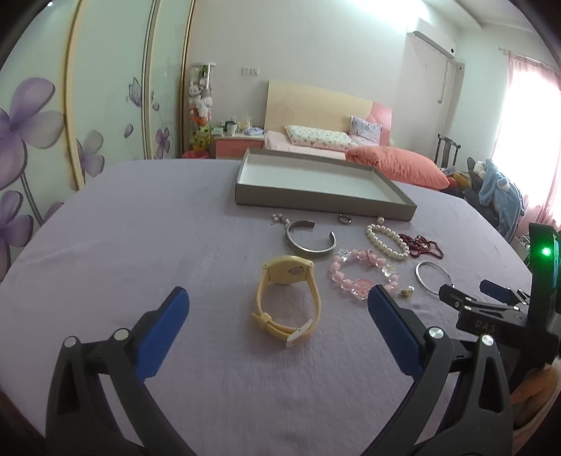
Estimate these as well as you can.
(1) From where this photo was taken, how far away is the pink pillow at pixel [396, 165] (centimeters)?
Solution: 120.1
(2) i need the depth for the empty grey tray at pixel [323, 206]
[centimeters]
Solution: 33.6
(3) Please tell me the depth of the yellow watch at pixel [288, 298] as seen from the camera. [centimeters]
Solution: 20.1
(4) I want to know how far pixel [176, 179] is from the camera. [centimeters]
Solution: 38.1
(5) Looking at this photo, is the silver cuff at pixel [310, 240] or pixel [291, 74] farther from where the picture was taken?
Solution: pixel [291, 74]
(6) Distance of the silver cuff at pixel [310, 240] relative to the pink pillow at pixel [396, 165] (centimeters)?
Solution: 124.0
